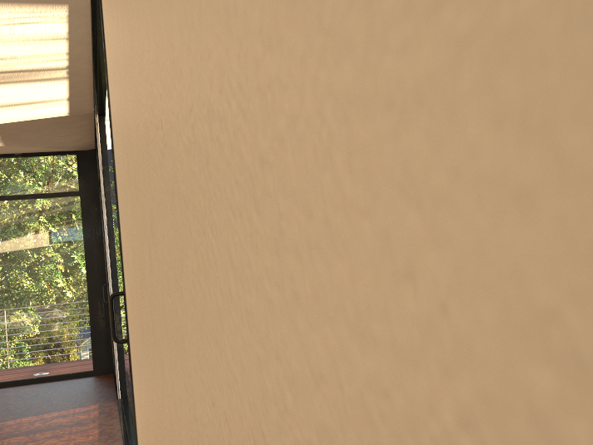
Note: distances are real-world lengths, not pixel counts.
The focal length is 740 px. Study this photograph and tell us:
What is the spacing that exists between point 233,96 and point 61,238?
8.25m

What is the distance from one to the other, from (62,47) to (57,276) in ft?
13.5

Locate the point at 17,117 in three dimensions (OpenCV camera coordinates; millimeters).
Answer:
(-2245, -841, 5940)

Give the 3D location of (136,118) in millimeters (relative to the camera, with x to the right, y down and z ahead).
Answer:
(-156, -101, 719)

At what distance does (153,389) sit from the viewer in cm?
80

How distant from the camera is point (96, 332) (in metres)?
8.10

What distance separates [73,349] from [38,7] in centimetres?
508

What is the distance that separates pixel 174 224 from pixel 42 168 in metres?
8.12

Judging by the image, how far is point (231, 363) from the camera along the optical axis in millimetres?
289

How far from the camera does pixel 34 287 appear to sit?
7.98m

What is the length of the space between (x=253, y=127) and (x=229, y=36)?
0.14 feet

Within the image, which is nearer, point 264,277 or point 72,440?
point 264,277

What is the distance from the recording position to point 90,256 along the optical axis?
8.14m

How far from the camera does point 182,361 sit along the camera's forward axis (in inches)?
18.6

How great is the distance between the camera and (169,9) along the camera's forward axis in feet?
1.30

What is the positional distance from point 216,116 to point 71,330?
8.23m

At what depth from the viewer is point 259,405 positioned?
9.5 inches

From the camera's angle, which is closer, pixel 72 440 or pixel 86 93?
pixel 72 440

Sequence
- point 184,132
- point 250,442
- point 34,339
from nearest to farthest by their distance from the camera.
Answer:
point 250,442, point 184,132, point 34,339

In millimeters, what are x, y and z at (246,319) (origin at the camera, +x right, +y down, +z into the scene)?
(-17, 33, 251)

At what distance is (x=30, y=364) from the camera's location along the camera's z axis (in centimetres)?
790

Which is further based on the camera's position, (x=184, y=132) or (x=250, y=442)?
(x=184, y=132)

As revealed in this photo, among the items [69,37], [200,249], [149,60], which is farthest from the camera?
[69,37]
